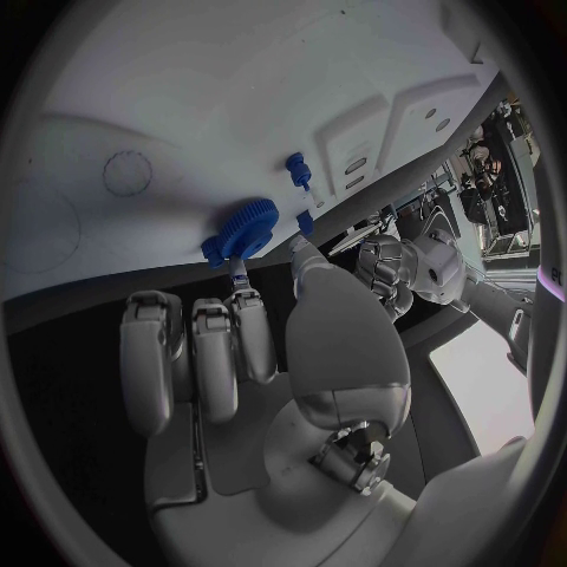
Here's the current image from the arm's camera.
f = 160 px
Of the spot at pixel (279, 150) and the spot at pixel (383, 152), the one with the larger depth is the spot at pixel (383, 152).
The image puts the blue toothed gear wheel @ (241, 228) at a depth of 4.8 inches.
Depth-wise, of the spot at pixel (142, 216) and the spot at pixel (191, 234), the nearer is the spot at pixel (142, 216).
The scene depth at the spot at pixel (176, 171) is 2.4 inches.
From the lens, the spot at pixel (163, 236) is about 3.8 inches away.
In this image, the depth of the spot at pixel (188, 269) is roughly 7.6 inches.
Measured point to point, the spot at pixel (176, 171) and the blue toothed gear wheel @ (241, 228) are 2.5 inches apart.
